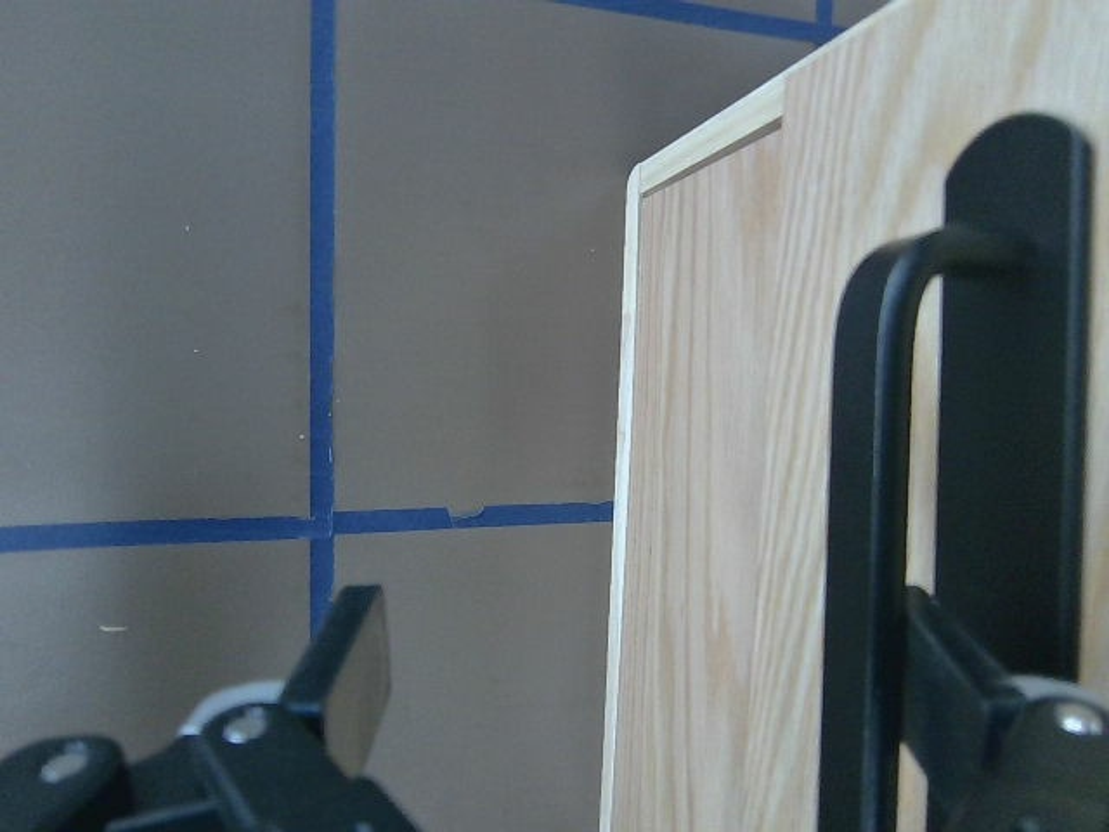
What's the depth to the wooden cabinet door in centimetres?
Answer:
27.2 cm.
